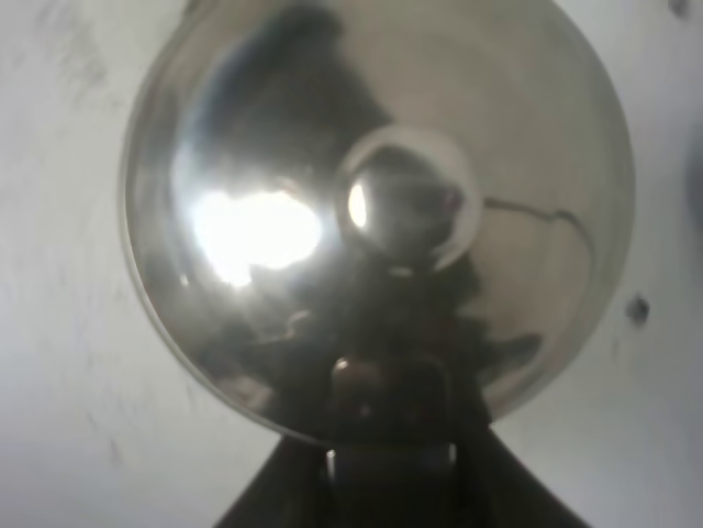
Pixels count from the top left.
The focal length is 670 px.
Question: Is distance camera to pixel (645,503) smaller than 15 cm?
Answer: no

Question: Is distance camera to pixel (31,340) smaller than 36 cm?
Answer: yes

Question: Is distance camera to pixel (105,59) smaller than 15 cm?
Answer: no

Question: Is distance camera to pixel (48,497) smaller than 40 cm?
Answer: yes

